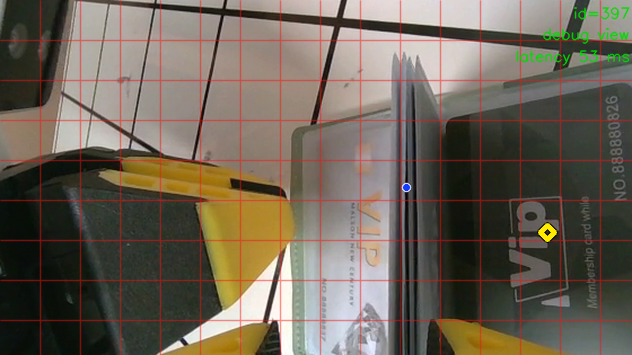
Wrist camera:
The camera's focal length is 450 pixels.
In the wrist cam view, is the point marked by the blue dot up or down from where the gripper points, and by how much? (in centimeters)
Up: 2.9 cm
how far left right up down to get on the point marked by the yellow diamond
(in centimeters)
Right: 5.5 cm; up: 0.4 cm
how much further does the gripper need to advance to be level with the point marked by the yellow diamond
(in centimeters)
3.6 cm
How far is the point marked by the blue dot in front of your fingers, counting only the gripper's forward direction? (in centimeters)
1.5 cm
